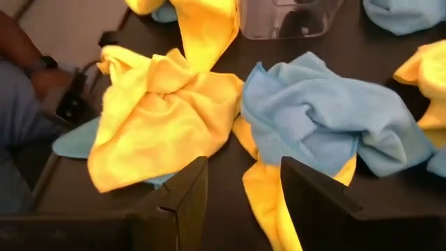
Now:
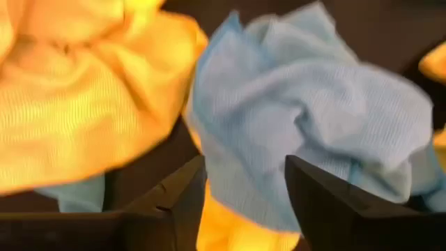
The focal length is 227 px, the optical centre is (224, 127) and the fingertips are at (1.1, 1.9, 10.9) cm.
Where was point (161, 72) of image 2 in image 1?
[218, 104]
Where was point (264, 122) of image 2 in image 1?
[286, 116]
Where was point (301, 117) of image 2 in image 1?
[309, 111]
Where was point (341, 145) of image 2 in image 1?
[342, 127]
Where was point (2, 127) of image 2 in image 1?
[132, 142]
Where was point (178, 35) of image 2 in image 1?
[225, 83]
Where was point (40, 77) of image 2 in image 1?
[152, 112]
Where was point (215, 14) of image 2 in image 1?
[245, 68]
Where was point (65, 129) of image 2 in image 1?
[165, 140]
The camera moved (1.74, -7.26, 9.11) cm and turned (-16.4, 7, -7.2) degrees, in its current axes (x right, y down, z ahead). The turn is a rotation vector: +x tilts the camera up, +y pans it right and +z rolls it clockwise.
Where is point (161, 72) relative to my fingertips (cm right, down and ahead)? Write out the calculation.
In image 1: (218, 104)
Lens distortion: small
With the camera's turn undone = (218, 104) rotated by (16.4, -7, 7.2) degrees = (196, 31)
Parallax in y = 31 - 72 = -41 px
Pixels from centre = 31 - 127 = -96 px
Depth = (focal length * move down - pixels from centre * move ahead) / parallax = (227 * (-7.26) - (-96) * 9.11) / (-41) = (-1648.02 - (-874.56)) / (-41) = -773.46 / (-41) = 18.9 cm
Right of the camera = (x - centre x) * depth / focal length = (161 - 224) * 18.9 / 227 = -5.2 cm
Down from the camera = (y - centre y) * depth / focal length = (72 - 127) * 18.9 / 227 = -4.6 cm
From the fingertips = (right, down, depth) - fingertips = (-5.2, -4.6, 18.9) - (1.1, 1.9, 10.9) = (-6.3, -6.5, 8.0) cm
Between the fingers? no
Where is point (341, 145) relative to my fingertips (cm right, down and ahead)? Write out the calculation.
In image 1: (342, 127)
Lens distortion: small
With the camera's turn undone = (342, 127) rotated by (16.4, -7, 7.2) degrees = (315, 75)
Parallax in y = 75 - 145 = -70 px
Pixels from centre = 75 - 127 = -52 px
Depth = (focal length * move down - pixels from centre * move ahead) / parallax = (227 * (-7.26) - (-52) * 9.11) / (-70) = (-1648.02 - (-473.72)) / (-70) = -1174.3 / (-70) = 16.8 cm
Right of the camera = (x - centre x) * depth / focal length = (341 - 224) * 16.8 / 227 = 8.7 cm
Down from the camera = (y - centre y) * depth / focal length = (145 - 127) * 16.8 / 227 = 1.3 cm
From the fingertips = (right, down, depth) - fingertips = (8.7, 1.3, 16.8) - (1.1, 1.9, 10.9) = (7.6, -0.6, 5.9) cm
Between the fingers? no
